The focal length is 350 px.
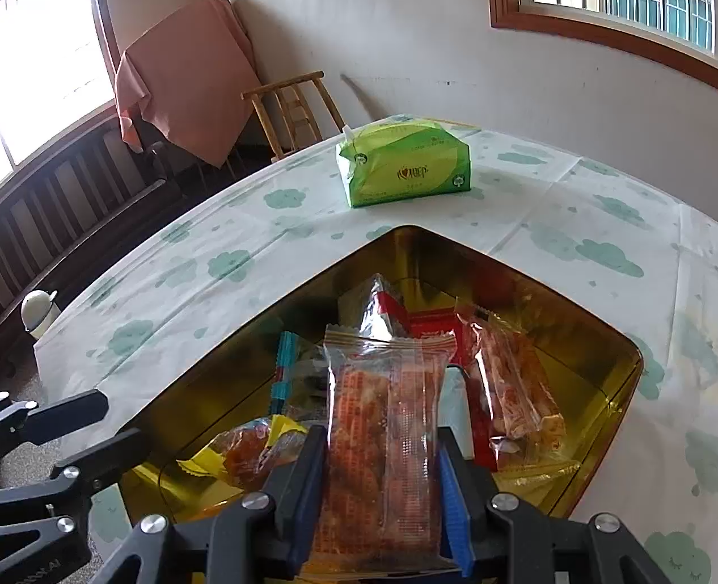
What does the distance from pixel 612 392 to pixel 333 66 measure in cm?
180.8

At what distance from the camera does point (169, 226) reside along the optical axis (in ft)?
1.436

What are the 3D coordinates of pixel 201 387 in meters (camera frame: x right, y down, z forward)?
(-0.089, 0.051, 0.176)

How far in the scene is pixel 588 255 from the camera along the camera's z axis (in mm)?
263

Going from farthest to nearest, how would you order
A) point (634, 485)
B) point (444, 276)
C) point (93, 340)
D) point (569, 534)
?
point (93, 340), point (444, 276), point (634, 485), point (569, 534)

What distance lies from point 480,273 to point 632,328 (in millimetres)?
130

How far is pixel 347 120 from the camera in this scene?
1648mm

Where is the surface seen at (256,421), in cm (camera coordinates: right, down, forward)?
(-4.4, 5.4, 13.6)

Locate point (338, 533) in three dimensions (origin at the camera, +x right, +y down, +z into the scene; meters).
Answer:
(-0.008, 0.074, 0.089)

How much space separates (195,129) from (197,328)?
199.1 centimetres

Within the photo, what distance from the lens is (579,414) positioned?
16.3 cm

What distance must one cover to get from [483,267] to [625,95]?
1063 mm

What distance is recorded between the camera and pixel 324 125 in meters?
1.622

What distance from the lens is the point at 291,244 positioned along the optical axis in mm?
330

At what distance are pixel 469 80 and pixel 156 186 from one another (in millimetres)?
1763

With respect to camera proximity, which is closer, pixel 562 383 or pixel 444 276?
pixel 562 383

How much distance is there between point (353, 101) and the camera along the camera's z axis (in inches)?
60.74

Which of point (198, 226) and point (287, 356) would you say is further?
point (198, 226)

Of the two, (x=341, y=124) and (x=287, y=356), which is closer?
(x=287, y=356)

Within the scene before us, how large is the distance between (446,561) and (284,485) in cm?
6.0

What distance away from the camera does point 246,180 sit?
1.614 ft

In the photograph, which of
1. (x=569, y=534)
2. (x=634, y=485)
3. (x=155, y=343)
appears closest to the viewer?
(x=569, y=534)

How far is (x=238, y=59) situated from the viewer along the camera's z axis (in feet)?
5.582
